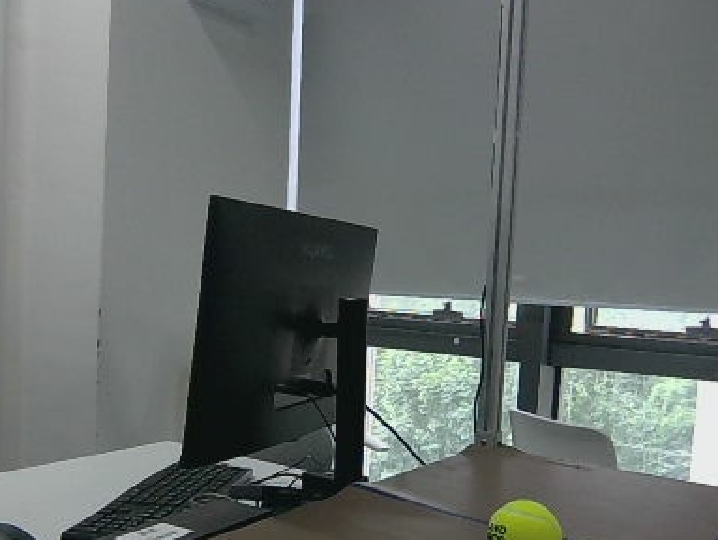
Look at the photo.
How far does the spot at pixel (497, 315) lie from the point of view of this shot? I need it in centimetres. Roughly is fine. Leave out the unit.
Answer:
136
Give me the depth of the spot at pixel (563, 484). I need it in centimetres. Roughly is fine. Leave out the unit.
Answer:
114
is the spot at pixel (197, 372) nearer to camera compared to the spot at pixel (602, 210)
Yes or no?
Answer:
Yes.
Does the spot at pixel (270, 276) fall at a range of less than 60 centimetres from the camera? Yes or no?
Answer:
No.
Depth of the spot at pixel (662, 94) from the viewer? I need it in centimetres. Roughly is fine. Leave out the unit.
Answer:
249
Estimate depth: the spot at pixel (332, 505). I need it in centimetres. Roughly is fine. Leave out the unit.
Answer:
97
